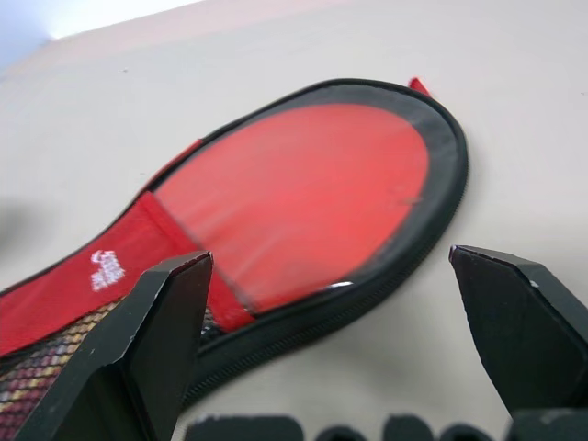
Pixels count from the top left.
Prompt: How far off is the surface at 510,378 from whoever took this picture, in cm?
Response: ~7.8 centimetres

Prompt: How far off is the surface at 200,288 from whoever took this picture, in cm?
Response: ~9.5 centimetres

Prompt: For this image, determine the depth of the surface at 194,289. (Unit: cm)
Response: ~9.0 centimetres

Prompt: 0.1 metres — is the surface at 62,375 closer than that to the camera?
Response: Yes

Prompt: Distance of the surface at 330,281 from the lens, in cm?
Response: ~14.0 centimetres

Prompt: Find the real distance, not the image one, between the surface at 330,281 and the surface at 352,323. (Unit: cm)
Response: ~1.9 centimetres

